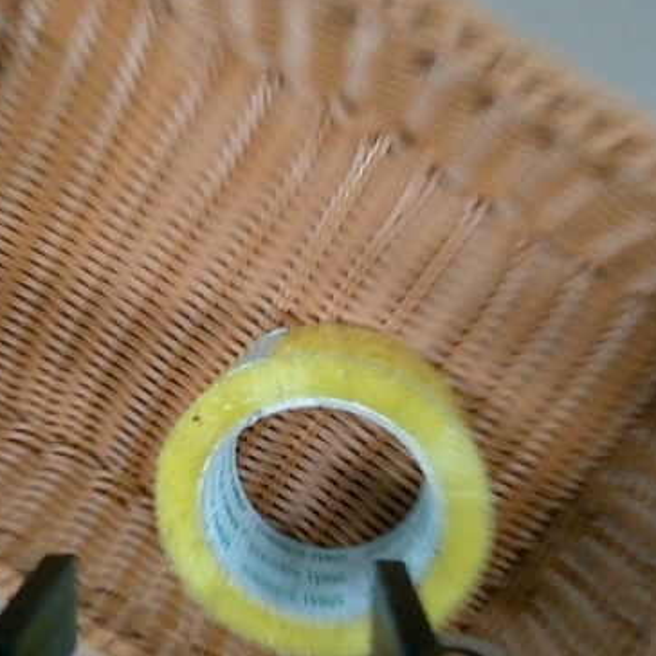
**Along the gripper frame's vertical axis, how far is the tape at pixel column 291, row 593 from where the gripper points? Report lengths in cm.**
Down 3.6 centimeters.

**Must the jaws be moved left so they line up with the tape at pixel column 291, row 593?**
No.

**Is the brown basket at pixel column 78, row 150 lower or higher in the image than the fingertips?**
Higher.

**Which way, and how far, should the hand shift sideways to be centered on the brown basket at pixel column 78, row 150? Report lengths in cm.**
Left 6.3 centimeters.

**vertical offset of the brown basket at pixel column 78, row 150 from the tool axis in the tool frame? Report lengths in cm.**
Up 12.9 centimeters.

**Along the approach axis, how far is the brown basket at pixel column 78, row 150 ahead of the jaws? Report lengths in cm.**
Approximately 11.8 centimeters.

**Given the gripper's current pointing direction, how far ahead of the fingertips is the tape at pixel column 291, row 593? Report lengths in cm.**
Approximately 8.9 centimeters.

